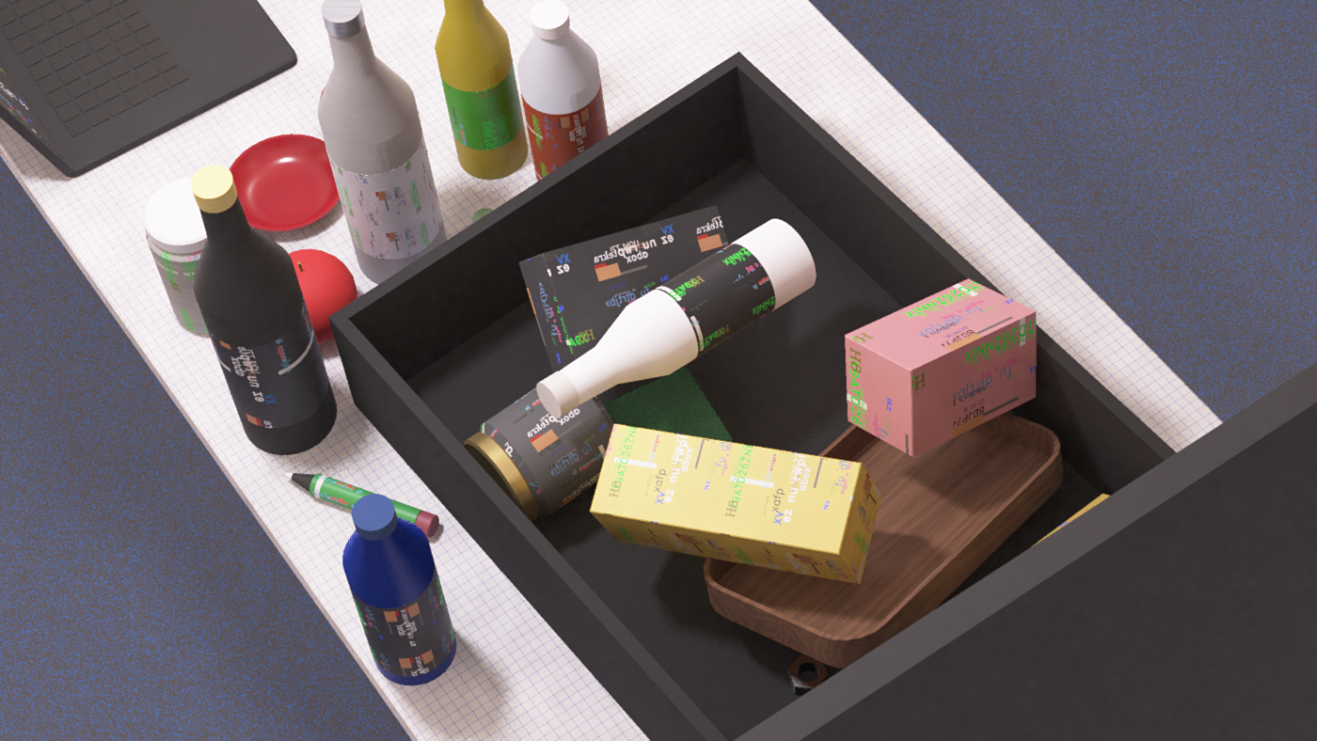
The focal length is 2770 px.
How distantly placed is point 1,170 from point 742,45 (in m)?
1.444

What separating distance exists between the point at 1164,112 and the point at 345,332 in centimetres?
161.0

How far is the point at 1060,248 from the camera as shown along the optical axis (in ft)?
10.880

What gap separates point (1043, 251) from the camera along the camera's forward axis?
2.235 metres

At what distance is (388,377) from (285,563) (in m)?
1.126

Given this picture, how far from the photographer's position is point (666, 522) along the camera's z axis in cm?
196.6

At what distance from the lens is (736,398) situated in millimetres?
2174

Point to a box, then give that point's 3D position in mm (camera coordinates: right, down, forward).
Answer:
(941, 367), at (203, -2, 1983)

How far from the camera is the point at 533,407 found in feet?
6.828

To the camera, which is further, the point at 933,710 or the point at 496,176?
the point at 496,176

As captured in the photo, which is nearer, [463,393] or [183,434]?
[463,393]

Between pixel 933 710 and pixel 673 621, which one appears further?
pixel 673 621

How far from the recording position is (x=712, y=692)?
2.030 metres

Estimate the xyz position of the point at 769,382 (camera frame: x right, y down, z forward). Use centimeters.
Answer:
(8.8, 0.9, 218.0)

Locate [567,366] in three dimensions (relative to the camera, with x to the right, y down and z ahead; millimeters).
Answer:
(-67, -3, 2031)

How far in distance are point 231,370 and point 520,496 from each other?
241 millimetres

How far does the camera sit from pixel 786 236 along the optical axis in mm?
2086

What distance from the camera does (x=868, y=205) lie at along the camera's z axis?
2152 mm
